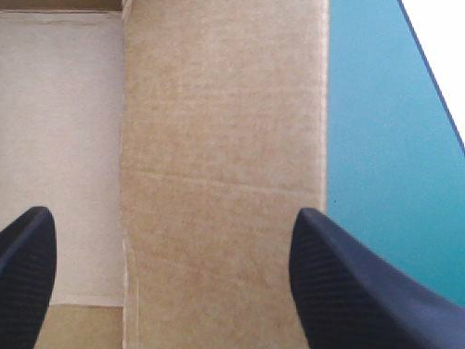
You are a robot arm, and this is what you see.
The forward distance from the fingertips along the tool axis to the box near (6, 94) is 17cm.
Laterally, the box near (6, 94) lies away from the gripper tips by 10cm to the left.
